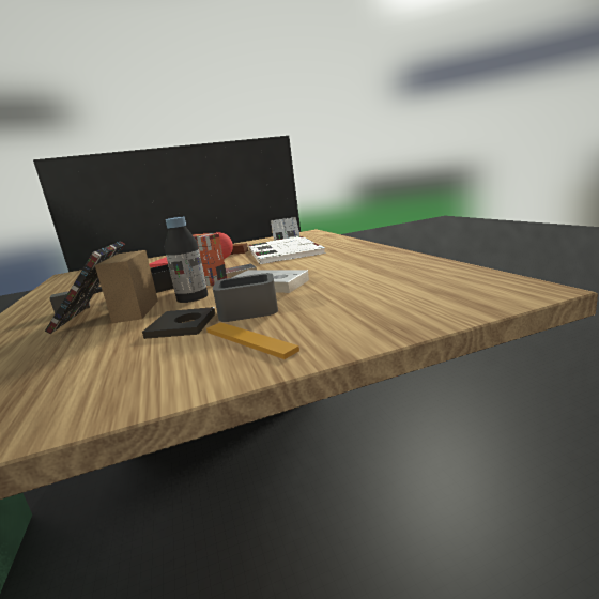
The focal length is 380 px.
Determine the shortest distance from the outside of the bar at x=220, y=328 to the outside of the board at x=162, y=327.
1.0 centimetres.
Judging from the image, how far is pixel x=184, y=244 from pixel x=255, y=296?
17.5 centimetres.
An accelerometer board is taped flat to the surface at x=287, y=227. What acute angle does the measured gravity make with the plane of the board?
48 degrees.
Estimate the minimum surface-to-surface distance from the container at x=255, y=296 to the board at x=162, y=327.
0.7 centimetres.
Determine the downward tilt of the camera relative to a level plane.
18 degrees.
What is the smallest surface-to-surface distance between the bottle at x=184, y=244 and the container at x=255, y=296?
8.5 centimetres.
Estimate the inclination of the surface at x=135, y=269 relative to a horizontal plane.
90 degrees.
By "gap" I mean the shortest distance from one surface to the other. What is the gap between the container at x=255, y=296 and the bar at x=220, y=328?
1.6 centimetres.
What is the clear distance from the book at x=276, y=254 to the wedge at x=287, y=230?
2.2 centimetres.
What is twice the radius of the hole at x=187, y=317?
3.7 centimetres.
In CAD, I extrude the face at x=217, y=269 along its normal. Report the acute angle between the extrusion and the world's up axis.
89 degrees.
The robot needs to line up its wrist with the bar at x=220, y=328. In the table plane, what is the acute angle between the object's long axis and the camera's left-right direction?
44 degrees.
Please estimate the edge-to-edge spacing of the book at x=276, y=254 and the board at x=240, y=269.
3.0 centimetres.
